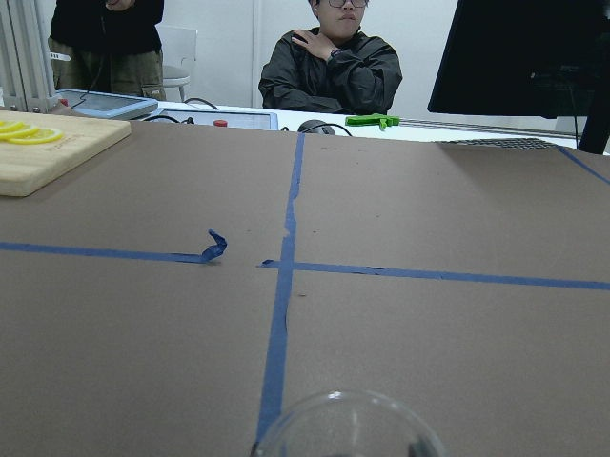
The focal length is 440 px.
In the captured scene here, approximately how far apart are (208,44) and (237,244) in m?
2.347

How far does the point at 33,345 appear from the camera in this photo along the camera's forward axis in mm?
230

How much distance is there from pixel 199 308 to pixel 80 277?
87mm

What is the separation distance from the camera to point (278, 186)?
0.469 m

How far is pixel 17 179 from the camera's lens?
386mm

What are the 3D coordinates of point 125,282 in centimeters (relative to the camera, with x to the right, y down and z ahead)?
(-11.8, 3.6, 28.8)

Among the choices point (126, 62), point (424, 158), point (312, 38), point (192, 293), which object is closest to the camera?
point (192, 293)

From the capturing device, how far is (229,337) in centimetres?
24.7

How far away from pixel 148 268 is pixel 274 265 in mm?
87

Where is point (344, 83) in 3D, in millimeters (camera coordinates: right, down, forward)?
(118, -446, 1365)

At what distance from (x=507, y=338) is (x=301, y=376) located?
0.427ft

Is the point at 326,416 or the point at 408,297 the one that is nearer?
the point at 326,416

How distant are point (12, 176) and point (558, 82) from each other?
821mm

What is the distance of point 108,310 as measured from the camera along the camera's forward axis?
0.261 metres

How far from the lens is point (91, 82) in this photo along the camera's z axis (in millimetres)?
1594

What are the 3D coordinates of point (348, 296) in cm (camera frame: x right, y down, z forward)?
(2.8, 4.6, 29.3)

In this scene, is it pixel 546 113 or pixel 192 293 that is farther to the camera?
pixel 546 113

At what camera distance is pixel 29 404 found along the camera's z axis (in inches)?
7.76

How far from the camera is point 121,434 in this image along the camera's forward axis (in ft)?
0.613

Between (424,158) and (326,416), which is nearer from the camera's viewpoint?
(326,416)

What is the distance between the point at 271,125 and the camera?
1.021 metres

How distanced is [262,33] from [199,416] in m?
2.478

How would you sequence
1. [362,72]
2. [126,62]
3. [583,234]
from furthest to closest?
[126,62], [362,72], [583,234]
